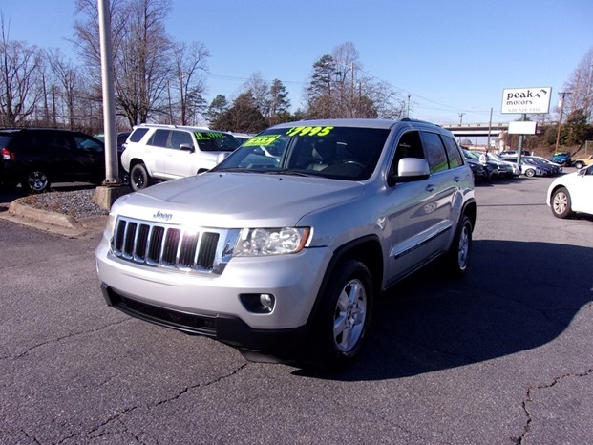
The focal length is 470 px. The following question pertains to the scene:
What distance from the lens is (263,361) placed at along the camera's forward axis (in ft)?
9.78

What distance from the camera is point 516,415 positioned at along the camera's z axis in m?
2.94

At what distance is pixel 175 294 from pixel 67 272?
338 centimetres

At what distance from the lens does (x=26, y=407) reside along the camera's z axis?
9.36 feet

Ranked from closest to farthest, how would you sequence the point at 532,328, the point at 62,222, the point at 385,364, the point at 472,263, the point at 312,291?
the point at 312,291
the point at 385,364
the point at 532,328
the point at 472,263
the point at 62,222

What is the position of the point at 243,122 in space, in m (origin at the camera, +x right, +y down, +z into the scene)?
(-6.53, -12.20, 57.56)

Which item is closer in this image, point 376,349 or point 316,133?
point 376,349

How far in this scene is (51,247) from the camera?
6893mm

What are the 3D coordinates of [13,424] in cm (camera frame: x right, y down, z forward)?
(-160, 114, 268)

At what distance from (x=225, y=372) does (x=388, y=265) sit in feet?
5.06

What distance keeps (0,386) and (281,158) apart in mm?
2805

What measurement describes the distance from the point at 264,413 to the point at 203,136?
10.9m

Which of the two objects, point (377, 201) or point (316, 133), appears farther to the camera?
point (316, 133)

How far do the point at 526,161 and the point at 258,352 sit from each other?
124 ft

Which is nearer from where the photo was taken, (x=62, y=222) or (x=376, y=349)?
(x=376, y=349)

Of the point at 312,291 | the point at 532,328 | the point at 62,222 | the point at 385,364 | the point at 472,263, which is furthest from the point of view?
the point at 62,222

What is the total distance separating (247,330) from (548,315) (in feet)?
11.3

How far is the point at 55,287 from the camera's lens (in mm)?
5081

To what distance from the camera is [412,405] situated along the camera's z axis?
300 centimetres

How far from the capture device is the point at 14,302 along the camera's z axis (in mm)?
4613

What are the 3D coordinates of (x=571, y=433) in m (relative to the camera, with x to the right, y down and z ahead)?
(1.62, 1.24, 2.78)

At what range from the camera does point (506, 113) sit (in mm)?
44854

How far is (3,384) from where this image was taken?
3.11m
